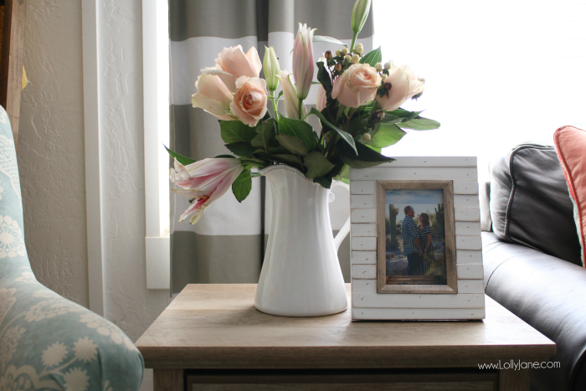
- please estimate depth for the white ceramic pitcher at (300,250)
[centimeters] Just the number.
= 80.9
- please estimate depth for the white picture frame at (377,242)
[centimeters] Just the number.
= 80.2
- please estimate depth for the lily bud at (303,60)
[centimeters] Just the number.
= 74.7
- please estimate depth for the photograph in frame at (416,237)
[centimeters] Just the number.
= 80.9
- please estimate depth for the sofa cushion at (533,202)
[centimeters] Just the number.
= 112.5
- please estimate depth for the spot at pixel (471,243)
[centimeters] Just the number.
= 80.4
